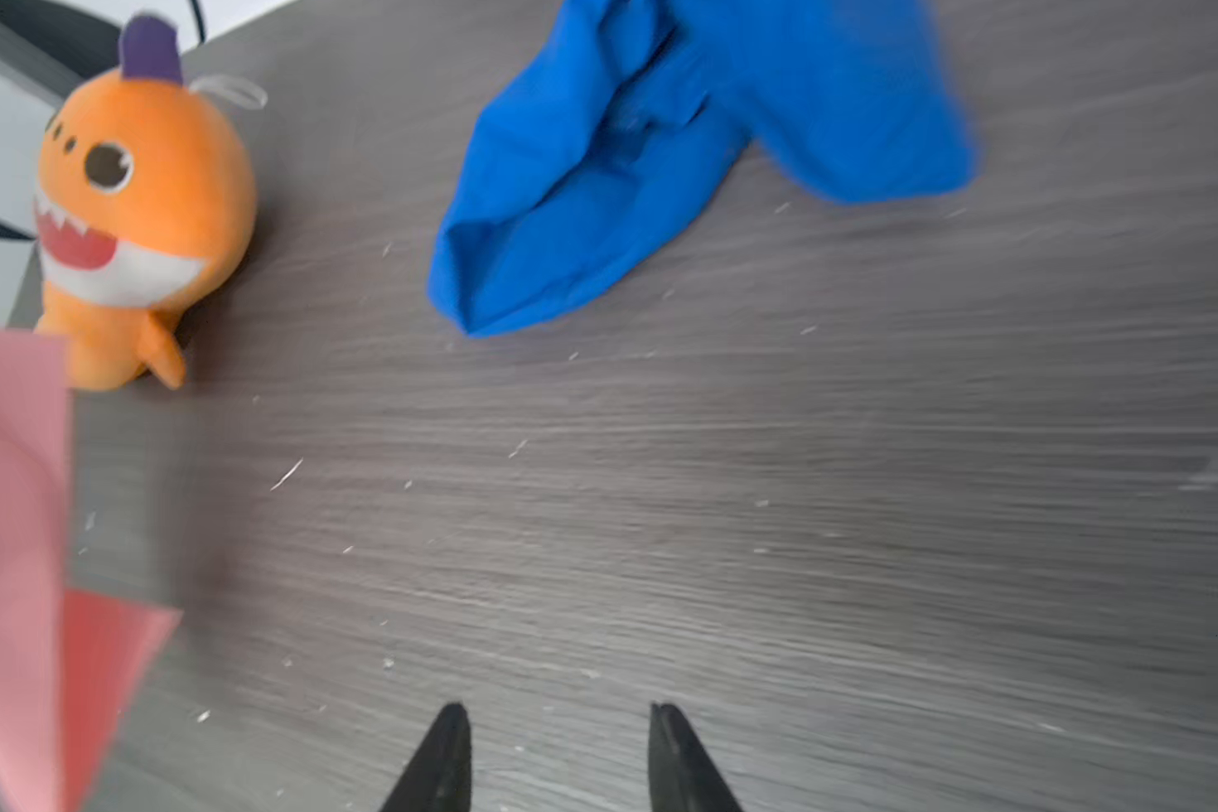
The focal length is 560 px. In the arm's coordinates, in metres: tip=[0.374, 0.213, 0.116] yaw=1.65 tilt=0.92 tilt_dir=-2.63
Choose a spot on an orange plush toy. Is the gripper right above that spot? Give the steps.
Orange plush toy: at (144, 202)
Where the gripper would land: (706, 677)
Offset right in the picture: about -0.242 m
Offset up in the picture: about 0.205 m
Picture right, in the arm's axes = (cos(yaw), sin(yaw)) = (cos(1.65), sin(1.65)) = (-0.079, 0.997)
Picture up, in the arm's axes = (-sin(yaw), cos(yaw)) = (-0.997, -0.079)
Move = offset right * picture right + offset up * picture up = -0.242 * (-0.079, 0.997) + 0.205 * (-0.997, -0.079) = (-0.185, -0.257) m
New position = tip + move = (0.374, 0.213) + (-0.185, -0.257) = (0.189, -0.044) m
Distance to move = sqrt((-0.185)^2 + (-0.257)^2) = 0.317 m
Lined up (within 0.02 m)? 0.317 >= 0.02, so no
